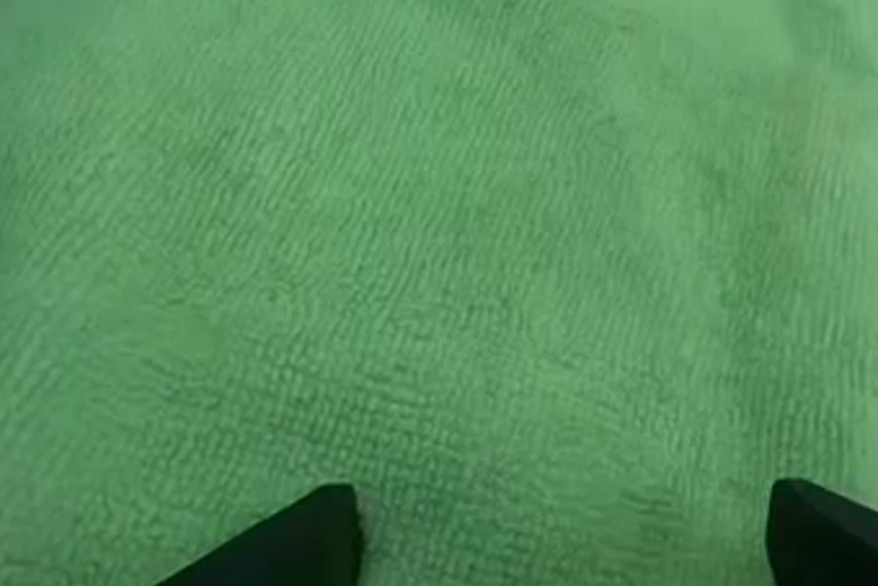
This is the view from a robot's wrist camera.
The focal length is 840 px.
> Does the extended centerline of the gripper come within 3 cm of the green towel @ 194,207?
No
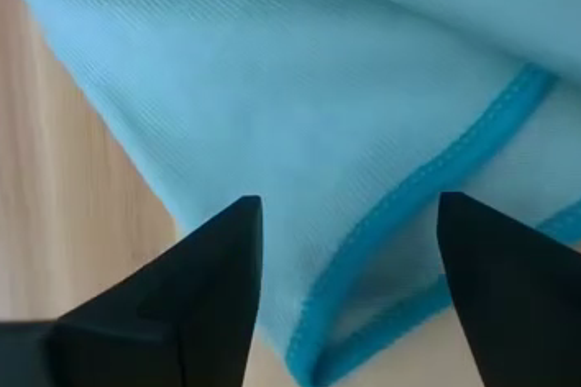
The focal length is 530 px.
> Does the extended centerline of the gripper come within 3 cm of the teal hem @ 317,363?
No
